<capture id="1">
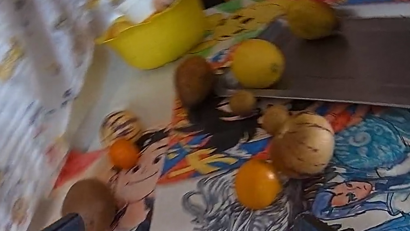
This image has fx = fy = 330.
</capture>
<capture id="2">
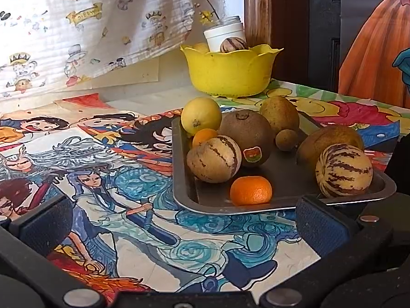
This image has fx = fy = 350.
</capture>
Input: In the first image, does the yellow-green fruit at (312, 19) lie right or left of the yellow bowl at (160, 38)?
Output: Right.
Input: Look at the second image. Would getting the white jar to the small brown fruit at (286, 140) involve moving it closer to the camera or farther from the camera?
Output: Closer.
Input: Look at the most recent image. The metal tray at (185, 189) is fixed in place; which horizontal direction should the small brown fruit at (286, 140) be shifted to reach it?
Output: Left.
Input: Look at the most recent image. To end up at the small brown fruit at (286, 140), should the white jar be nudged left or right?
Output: Right.
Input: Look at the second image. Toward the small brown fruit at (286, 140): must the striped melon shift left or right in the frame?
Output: Right.
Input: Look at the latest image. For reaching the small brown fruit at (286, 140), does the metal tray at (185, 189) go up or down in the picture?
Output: Up.
